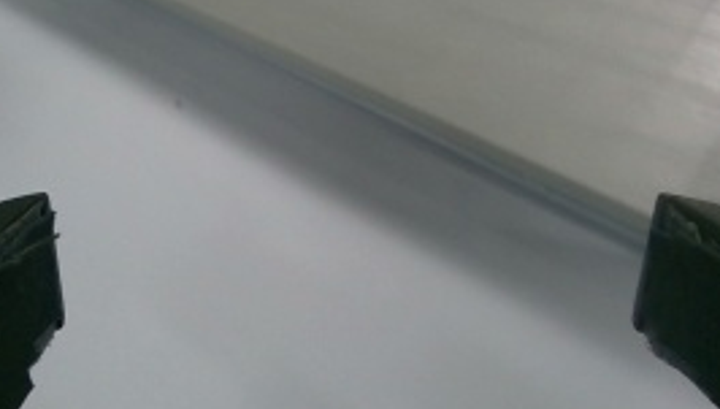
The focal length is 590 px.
Does the point at (618, 101) or the point at (558, 350) sit farther from the camera?
the point at (618, 101)
Does the point at (236, 350) or the point at (74, 14) sit farther from the camera?
the point at (74, 14)
Does the point at (488, 117) or the point at (101, 85) sit farther from the camera?
the point at (101, 85)
Checking: how far is the point at (74, 14) from the point at (101, 85)?
0.065 m
What distance is there between the point at (488, 117) and the point at (618, 101)?
0.049 m
